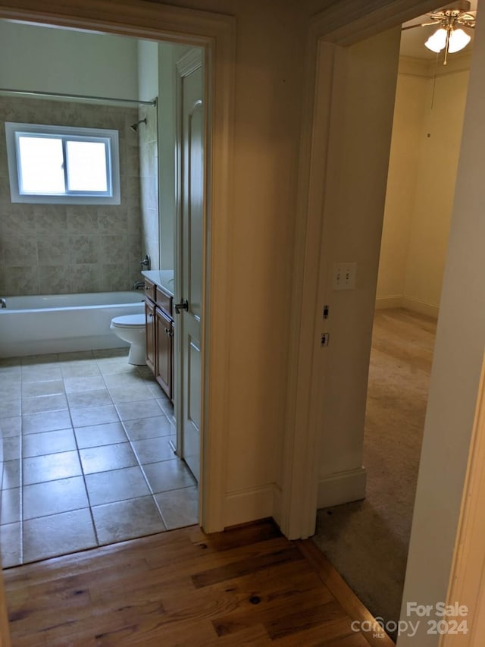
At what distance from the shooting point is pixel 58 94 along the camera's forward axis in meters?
4.57

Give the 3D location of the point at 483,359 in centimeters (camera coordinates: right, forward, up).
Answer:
(52, 108, -8)

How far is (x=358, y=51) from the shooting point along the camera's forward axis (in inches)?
81.3

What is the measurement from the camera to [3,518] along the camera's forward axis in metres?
2.36

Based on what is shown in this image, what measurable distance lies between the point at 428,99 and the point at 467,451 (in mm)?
5909

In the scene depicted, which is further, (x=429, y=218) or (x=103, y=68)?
(x=429, y=218)

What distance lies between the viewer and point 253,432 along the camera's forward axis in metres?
2.31

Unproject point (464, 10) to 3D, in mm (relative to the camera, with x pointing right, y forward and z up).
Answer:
(1553, 3523, 2193)

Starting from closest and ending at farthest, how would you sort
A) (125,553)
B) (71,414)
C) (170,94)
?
1. (125,553)
2. (71,414)
3. (170,94)

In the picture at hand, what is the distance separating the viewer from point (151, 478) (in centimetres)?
274

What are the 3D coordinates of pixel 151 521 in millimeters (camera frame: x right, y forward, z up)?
(-433, 2383, -937)

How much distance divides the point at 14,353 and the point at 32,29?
10.1 ft

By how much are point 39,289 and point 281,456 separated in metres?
3.89

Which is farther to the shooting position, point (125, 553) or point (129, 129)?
point (129, 129)

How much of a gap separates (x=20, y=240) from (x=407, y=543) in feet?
14.9

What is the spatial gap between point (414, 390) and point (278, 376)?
7.15 feet

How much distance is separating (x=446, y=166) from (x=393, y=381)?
9.86ft

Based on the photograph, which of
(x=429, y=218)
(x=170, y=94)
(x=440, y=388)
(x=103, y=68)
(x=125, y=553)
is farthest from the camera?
(x=429, y=218)

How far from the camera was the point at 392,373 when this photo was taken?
14.5 feet

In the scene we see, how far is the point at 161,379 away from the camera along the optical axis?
3.71 m

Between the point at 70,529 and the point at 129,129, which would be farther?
the point at 129,129

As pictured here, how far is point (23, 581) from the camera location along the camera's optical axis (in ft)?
6.55

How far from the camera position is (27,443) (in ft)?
10.0
